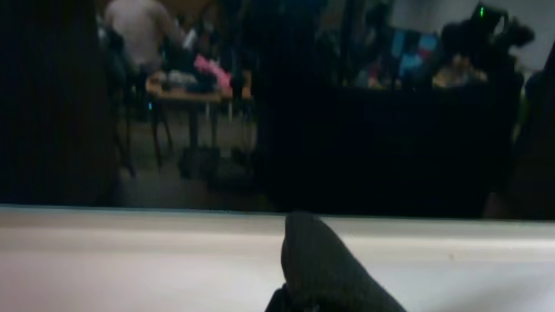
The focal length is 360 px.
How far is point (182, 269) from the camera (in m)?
0.469
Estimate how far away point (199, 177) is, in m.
0.485
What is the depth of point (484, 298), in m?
0.538
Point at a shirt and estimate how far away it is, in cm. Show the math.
Location: (138, 18)
Edges: (125, 41), (166, 12)
Size in pixels = √((166 - 125)² + (41 - 12)²) = 50 px
Physical size ≈ 5.9 cm
Distance from the camera = focal length × physical size / size in pixels = 360 × 5.9 / 50 = 42.5 cm
